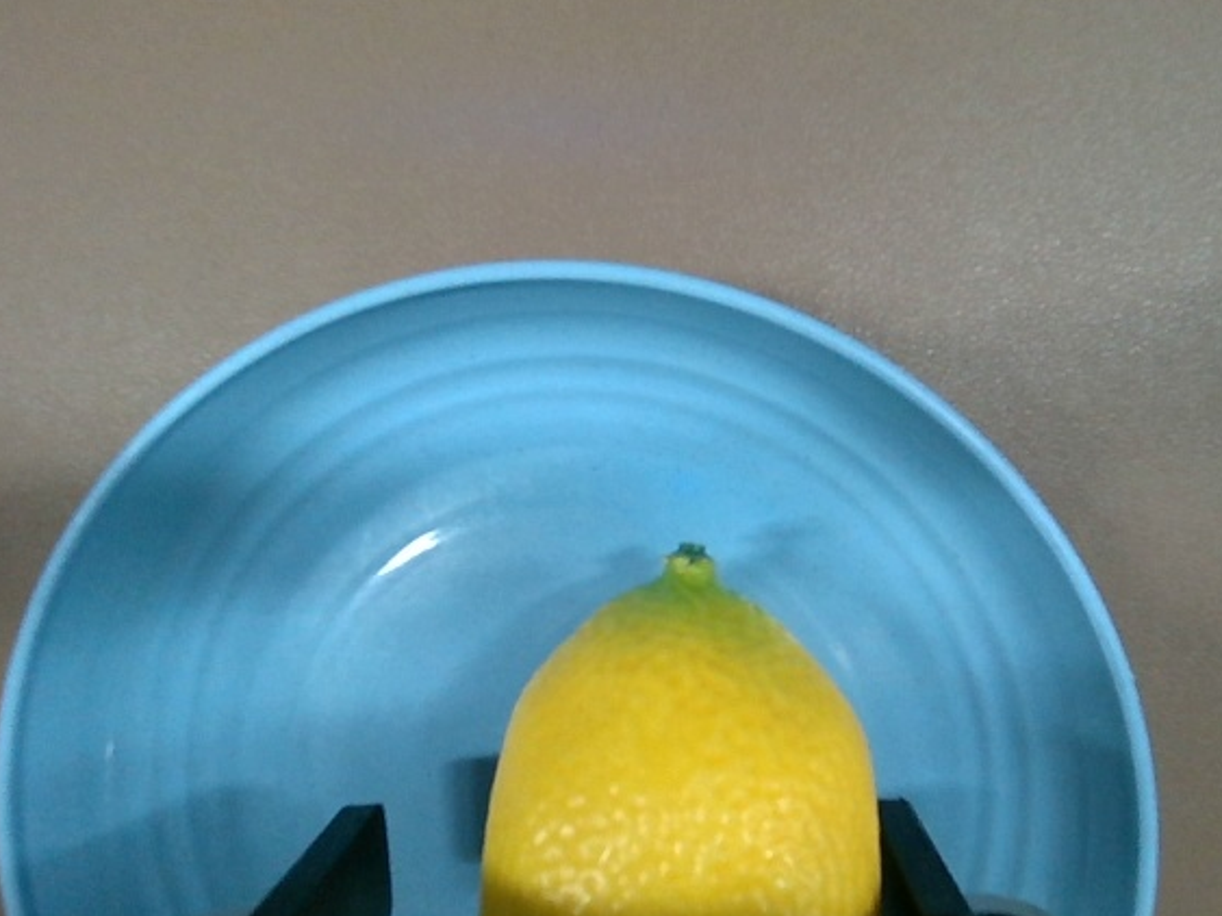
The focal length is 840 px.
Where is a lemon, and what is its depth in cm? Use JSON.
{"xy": [680, 799], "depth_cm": 10.3}
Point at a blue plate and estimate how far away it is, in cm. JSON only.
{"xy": [224, 550], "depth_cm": 15.0}
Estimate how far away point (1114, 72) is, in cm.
14.7
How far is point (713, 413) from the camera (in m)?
0.144
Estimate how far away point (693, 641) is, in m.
0.118
